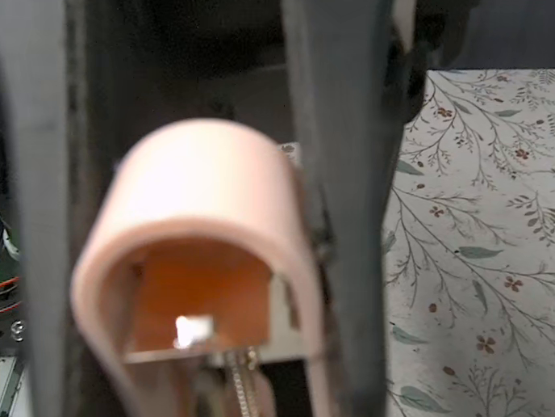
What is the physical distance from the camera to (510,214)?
45.9 cm

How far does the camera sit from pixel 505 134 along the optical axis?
548 mm

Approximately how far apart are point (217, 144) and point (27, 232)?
0.067ft

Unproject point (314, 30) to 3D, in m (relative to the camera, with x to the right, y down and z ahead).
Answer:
(0.004, -0.017, 0.057)

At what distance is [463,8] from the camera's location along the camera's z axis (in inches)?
4.42

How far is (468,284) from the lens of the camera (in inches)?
15.85

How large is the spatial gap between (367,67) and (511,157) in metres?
0.51

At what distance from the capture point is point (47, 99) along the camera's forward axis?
57mm

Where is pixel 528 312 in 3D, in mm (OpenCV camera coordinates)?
(181, 71, 384)

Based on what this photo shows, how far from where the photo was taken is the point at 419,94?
0.12m

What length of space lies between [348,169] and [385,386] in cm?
1.9

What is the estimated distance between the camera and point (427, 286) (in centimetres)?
40.0

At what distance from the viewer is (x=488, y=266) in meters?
0.42
